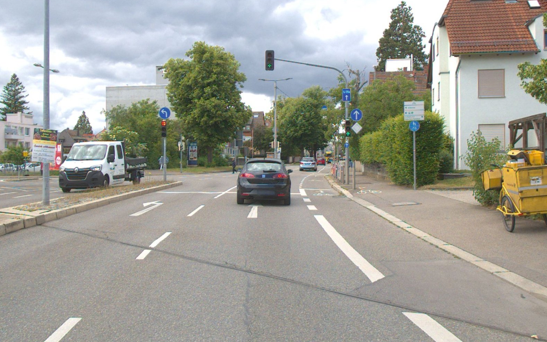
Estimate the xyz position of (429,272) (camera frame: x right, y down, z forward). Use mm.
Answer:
(2167, 1342, 7789)

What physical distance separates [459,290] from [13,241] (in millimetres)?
7556

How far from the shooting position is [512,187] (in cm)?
1090

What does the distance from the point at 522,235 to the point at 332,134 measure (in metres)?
33.1

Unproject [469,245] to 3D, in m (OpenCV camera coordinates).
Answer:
(3.37, 1.23, 9.68)

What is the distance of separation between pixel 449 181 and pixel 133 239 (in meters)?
16.9

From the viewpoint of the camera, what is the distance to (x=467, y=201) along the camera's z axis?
16.7m

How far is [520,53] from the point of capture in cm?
2869

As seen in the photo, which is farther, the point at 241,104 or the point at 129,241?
the point at 241,104

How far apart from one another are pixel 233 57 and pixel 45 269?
6094 cm

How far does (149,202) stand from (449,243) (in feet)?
36.1

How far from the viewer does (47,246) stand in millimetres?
9471

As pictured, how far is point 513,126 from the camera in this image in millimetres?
27284

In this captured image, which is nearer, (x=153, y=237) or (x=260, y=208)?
(x=153, y=237)

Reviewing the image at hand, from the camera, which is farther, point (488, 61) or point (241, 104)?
point (241, 104)

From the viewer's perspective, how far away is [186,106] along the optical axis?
223 ft

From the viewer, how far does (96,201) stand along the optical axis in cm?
1657

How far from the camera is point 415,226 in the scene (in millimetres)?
12456

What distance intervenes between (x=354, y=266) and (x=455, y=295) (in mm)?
1867

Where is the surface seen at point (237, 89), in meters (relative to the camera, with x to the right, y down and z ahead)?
(-4.51, -9.79, 70.24)

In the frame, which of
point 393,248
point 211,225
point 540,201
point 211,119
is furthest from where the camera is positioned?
point 211,119

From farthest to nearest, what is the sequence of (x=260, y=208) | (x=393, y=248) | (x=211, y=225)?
(x=260, y=208) → (x=211, y=225) → (x=393, y=248)

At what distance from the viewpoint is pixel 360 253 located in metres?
9.14
